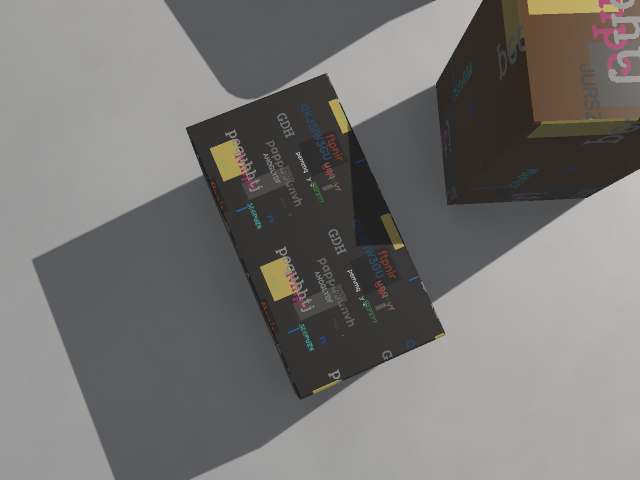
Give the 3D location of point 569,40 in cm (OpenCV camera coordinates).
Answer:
(9.0, -7.2, 26.8)

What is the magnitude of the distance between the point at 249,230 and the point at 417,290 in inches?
2.90

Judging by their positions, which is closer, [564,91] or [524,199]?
[564,91]

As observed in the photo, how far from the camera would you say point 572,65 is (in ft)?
0.873

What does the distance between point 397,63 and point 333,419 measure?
0.193 m

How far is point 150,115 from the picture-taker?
1.283 ft

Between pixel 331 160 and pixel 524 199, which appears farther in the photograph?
pixel 524 199

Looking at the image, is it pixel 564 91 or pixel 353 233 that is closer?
pixel 564 91

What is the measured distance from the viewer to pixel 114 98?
0.391m

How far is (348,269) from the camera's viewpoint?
30.5 centimetres

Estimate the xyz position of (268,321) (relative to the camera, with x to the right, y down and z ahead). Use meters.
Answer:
(-0.021, 0.033, 0.299)

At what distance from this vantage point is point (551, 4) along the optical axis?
27.0 cm

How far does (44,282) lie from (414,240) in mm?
191

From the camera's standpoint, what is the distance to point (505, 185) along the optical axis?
0.354m

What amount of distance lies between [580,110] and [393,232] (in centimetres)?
8.8

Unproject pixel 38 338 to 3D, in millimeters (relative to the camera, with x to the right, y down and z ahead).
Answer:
(-140, 49, 368)

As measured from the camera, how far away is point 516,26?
27.2cm

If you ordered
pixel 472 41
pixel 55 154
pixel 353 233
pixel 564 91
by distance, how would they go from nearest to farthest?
pixel 564 91, pixel 353 233, pixel 472 41, pixel 55 154

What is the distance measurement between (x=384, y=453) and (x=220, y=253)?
13.0 cm

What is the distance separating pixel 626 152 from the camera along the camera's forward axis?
1.010 ft

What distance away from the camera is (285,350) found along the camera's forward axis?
0.976ft

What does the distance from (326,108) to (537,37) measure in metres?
0.092

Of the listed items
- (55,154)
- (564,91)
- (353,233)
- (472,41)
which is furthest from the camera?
(55,154)
